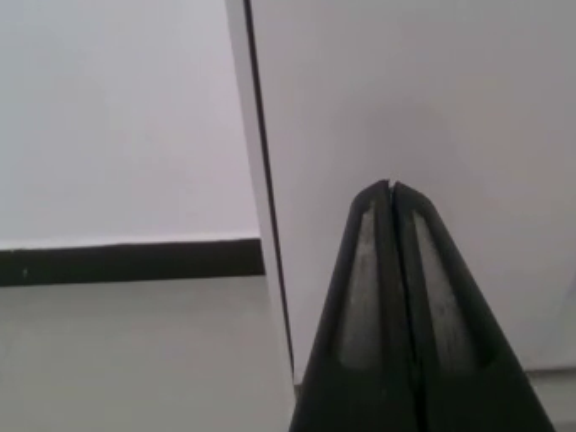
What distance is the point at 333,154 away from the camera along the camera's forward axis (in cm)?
31.7

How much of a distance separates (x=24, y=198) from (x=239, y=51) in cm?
50.1

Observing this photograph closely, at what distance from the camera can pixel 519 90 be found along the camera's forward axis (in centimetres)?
29.1

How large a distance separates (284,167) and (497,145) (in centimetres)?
12.5

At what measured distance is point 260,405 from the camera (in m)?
0.622

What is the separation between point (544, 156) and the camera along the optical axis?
0.320 m

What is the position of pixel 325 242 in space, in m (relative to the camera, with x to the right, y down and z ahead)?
(0.025, 0.017, 0.363)

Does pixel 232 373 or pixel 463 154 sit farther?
pixel 232 373

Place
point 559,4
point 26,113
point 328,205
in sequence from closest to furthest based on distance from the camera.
1. point 559,4
2. point 328,205
3. point 26,113

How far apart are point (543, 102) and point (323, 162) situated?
0.127 meters

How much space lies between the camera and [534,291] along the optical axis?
15.93 inches

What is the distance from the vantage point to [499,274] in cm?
39.0

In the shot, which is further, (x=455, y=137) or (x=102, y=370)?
(x=102, y=370)

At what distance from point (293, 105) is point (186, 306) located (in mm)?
484

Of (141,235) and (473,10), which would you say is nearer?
(473,10)

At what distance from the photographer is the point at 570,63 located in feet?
0.921

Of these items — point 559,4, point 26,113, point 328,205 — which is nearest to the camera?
point 559,4

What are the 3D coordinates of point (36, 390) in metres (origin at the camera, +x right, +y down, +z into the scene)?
(-0.284, 0.199, 0.664)

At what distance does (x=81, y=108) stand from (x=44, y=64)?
0.176ft

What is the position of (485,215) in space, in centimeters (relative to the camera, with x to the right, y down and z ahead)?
(12.9, -0.1, 35.1)

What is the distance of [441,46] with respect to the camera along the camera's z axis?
27.4cm

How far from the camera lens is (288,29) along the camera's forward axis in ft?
0.880

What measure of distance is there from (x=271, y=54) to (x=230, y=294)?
19.54 inches
